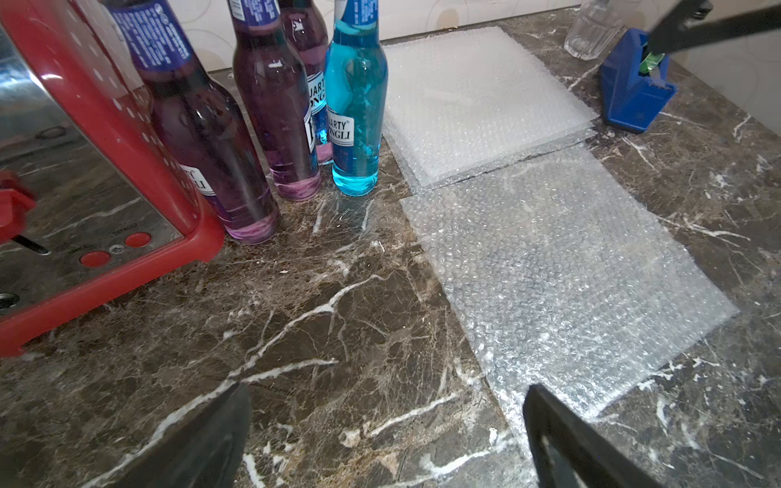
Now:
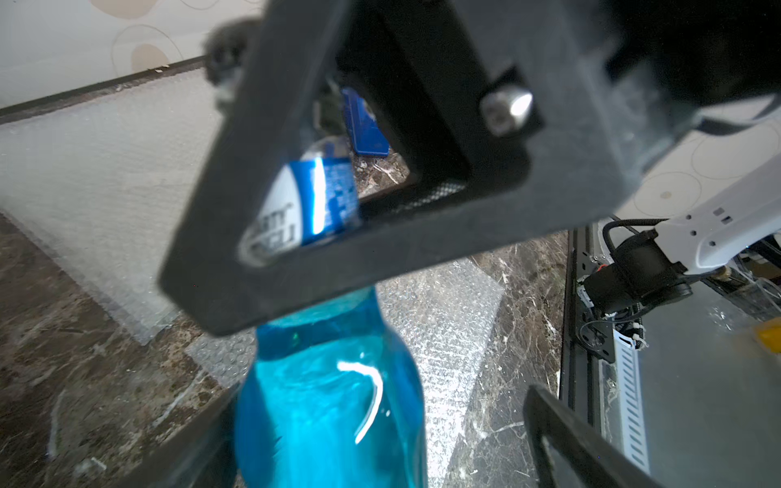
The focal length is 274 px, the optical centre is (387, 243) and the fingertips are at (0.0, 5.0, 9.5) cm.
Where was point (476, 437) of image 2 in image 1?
[682, 439]
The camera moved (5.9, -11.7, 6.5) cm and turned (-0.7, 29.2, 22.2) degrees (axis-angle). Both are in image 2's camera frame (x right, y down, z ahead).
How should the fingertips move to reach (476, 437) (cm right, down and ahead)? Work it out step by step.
Match in image 1: (682, 439)
Lens distortion: small
With the camera's turn undone = (682, 439) rotated by (0.7, -29.2, -22.2) degrees = (507, 310)
Shift in y = 310 - 437 = -127 px
Pixels from centre = 310 - 243 = 67 px
Depth = (focal length * move down - pixels from centre * move ahead) / shift = (274 * (-11.7) - 67 * 6.5) / (-127) = (-3205.8 - 435.5) / (-127) = -3641.3 / (-127) = 28.7 cm
Right of the camera ≈ 9.4 cm
Down from the camera ≈ 19.1 cm
From the fingertips = (right, down, depth) - fingertips = (9.4, 19.1, 28.7) - (0.0, 5.0, 9.5) = (9.4, 14.1, 19.2) cm
Would the fingertips close on that exact spot? no
